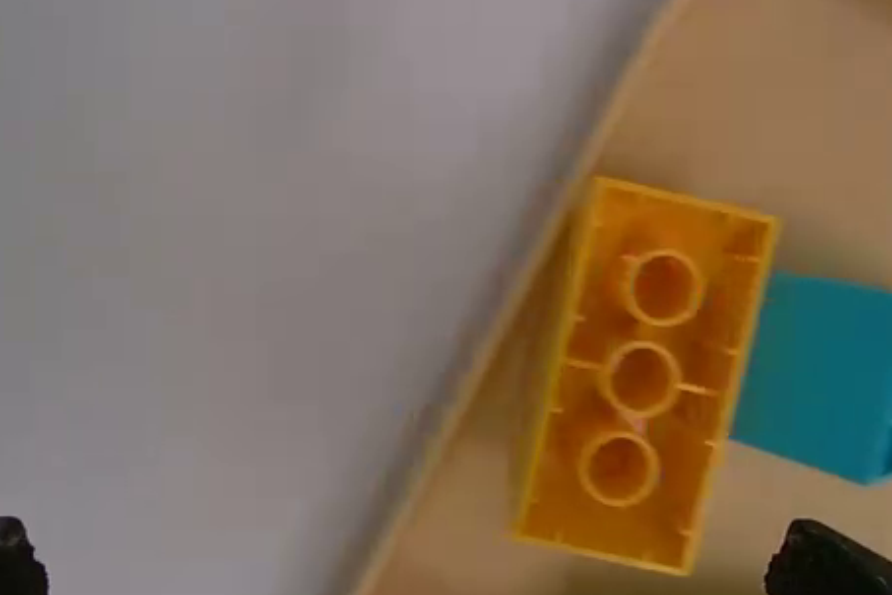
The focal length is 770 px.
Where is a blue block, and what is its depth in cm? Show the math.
Pixel: (835, 375)
Opposite edges: (819, 469), (866, 286)
Size in pixels = sqrt((866 - 819)**2 + (469 - 286)**2) = 189 px
Actual size ~ 3.3 cm
Distance = focal length * actual size / size in pixels = 770 * 3.3 / 189 = 13.4 cm
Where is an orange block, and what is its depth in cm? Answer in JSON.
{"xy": [640, 379], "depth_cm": 13.8}
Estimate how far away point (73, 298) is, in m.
0.160
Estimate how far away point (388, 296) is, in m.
0.157
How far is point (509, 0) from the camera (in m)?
0.153
